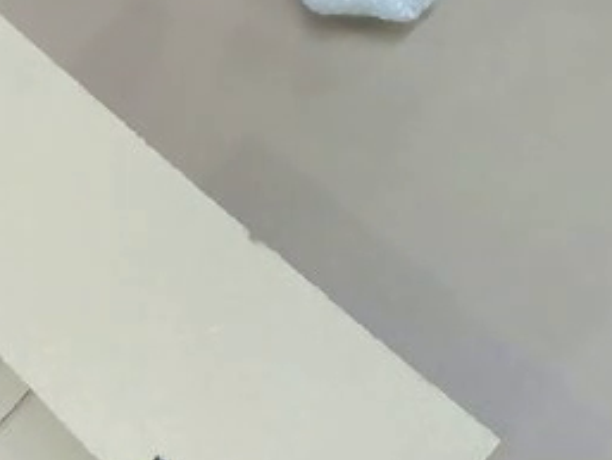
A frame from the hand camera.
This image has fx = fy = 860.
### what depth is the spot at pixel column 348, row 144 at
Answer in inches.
20.0 in

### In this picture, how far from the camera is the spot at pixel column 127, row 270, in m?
0.387 m

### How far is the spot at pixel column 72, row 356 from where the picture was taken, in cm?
37.9 cm

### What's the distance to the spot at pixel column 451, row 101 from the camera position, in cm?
51.0 cm

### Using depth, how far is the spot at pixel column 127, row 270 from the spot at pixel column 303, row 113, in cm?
17.7 cm

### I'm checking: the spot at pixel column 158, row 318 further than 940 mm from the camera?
no

